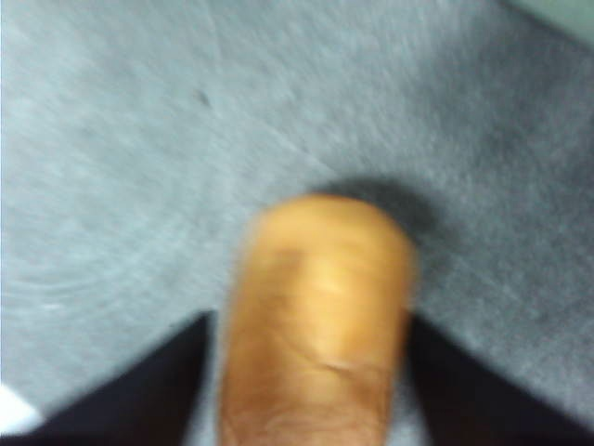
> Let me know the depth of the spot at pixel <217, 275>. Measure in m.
about 0.146 m
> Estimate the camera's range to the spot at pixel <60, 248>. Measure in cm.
about 15.6 cm
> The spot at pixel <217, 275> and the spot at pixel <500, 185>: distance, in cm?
about 9.6 cm
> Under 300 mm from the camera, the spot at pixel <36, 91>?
yes
